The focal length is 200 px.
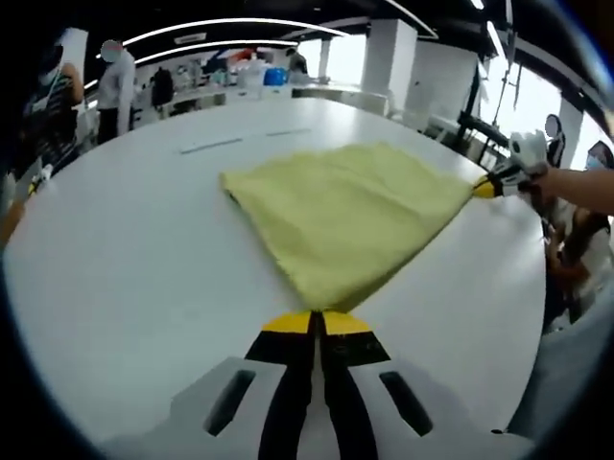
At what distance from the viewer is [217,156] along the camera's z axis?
0.302 metres

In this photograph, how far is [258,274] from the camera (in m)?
0.147

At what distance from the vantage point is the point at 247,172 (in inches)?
10.05

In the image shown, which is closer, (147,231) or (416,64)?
(147,231)

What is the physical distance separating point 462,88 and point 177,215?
463.6 centimetres

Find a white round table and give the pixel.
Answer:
(133, 249)

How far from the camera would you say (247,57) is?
12.593ft

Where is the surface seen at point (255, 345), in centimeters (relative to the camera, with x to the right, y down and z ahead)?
(-2.5, 5.0, 7.2)

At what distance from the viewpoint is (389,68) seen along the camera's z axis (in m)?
2.795

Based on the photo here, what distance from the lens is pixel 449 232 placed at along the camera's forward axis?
0.205 m

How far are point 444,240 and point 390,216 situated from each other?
0.228ft

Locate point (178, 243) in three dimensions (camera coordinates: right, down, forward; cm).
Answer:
(-12.6, 1.6, 15.7)

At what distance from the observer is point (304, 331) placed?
85mm

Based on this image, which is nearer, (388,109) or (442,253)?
(442,253)

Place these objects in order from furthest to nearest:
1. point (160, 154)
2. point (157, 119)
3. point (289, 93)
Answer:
point (289, 93) > point (157, 119) > point (160, 154)

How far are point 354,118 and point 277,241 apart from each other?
2.041ft

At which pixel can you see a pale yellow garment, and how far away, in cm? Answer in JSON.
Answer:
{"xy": [349, 216], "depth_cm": 19.9}

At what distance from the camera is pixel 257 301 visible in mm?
130

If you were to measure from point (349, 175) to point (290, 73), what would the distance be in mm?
3700
